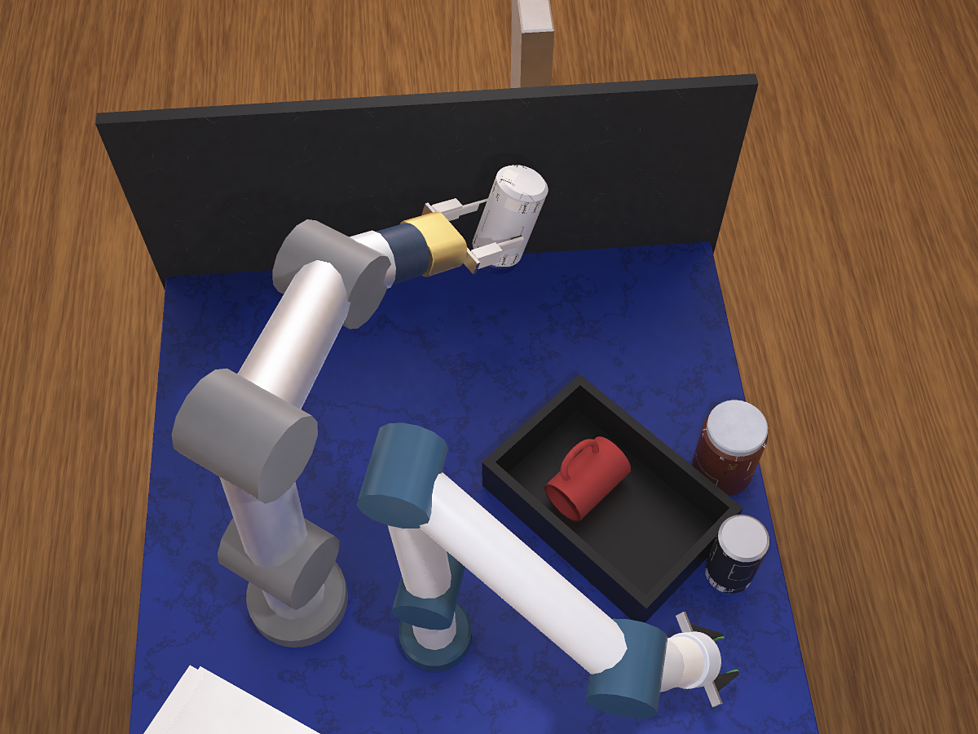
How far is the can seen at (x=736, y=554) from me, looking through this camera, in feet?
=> 4.9 feet
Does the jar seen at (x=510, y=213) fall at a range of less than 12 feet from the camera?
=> yes
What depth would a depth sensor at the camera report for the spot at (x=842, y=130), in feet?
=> 9.7 feet
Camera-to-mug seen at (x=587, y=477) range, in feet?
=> 5.3 feet
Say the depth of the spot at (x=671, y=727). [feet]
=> 4.9 feet
